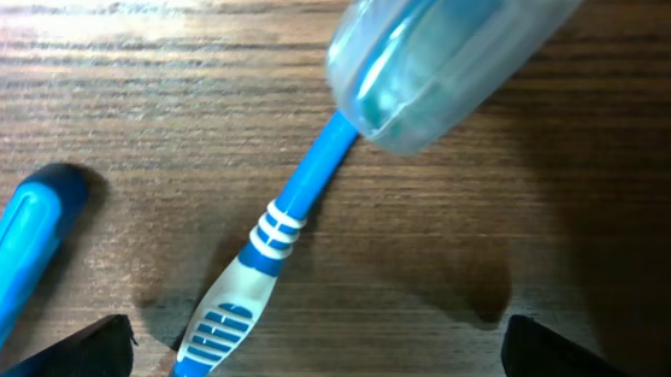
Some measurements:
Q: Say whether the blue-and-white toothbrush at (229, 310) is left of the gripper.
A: Yes
